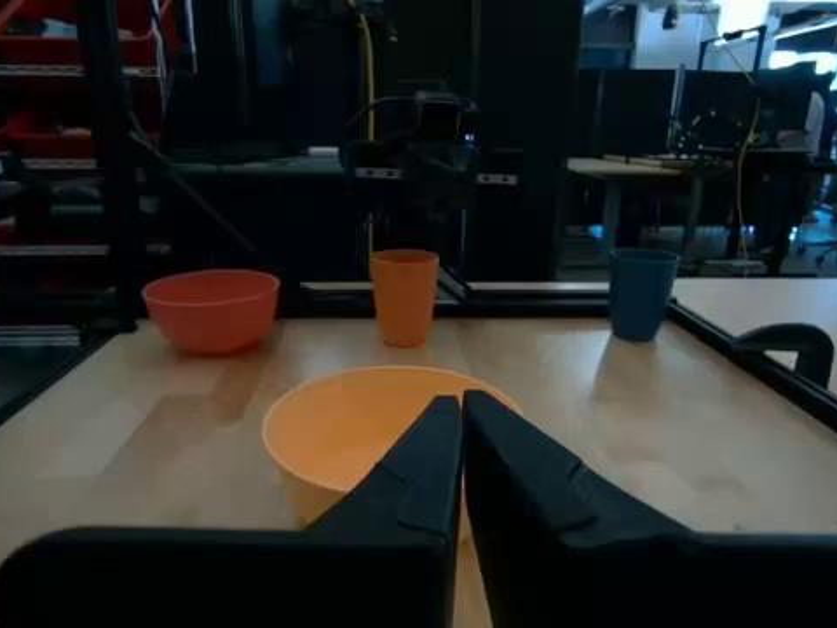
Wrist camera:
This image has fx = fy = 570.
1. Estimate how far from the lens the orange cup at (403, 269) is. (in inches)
24.6 inches
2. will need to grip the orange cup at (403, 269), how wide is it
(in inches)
2.8 inches
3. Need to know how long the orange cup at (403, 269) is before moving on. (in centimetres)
11.9 centimetres
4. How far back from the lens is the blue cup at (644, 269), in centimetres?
66.8 centimetres
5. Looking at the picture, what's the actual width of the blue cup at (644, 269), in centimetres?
7.0 centimetres
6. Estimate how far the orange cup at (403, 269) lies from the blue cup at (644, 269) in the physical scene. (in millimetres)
289 millimetres
